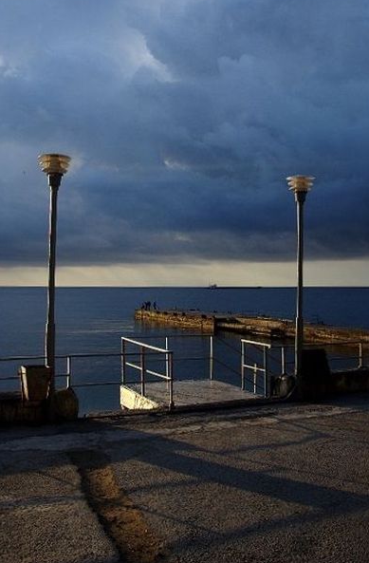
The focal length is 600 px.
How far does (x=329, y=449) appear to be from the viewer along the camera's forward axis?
25.6ft

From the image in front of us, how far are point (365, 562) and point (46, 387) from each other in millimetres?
5989

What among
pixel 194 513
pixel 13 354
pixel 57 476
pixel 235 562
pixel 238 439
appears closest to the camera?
pixel 235 562

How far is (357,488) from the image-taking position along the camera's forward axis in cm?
624

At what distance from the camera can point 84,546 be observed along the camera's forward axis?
488 cm

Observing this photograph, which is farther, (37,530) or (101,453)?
(101,453)

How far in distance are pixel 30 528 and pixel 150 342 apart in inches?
2950

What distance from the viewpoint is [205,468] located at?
22.9ft

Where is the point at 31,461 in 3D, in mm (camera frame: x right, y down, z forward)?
(-1827, 2155, 7308)

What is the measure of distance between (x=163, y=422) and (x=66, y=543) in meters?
4.67

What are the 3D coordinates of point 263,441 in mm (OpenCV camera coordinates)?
(1066, 2156, 8237)

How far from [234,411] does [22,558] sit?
605 centimetres

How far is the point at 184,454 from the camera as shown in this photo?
759 cm

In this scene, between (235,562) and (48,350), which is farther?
(48,350)

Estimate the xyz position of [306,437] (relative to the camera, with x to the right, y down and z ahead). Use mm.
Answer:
(1702, 2161, 8454)

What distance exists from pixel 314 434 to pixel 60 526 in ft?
14.5

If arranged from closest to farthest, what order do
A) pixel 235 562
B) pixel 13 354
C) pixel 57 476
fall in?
pixel 235 562, pixel 57 476, pixel 13 354

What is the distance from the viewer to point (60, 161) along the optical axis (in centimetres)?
959

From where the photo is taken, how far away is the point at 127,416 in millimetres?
10074

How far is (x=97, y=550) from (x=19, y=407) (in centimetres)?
488

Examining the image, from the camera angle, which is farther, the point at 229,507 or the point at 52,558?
the point at 229,507

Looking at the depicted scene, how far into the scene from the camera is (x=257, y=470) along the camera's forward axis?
6.90 meters

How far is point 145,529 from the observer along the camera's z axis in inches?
206
